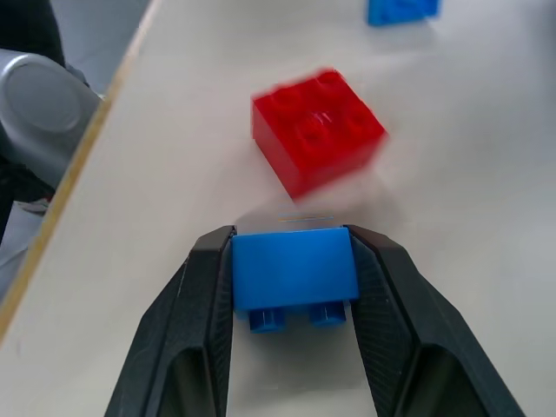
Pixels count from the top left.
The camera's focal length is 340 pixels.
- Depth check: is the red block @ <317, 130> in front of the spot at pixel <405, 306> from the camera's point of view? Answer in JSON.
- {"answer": false}
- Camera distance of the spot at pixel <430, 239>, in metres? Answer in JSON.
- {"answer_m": 0.115}
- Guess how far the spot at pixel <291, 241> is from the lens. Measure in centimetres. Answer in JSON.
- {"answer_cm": 8.7}
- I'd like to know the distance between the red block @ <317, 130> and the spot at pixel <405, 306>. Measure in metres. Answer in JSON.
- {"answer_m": 0.060}
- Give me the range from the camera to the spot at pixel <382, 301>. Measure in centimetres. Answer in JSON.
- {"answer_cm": 6.9}
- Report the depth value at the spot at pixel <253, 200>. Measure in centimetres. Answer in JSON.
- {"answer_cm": 12.1}
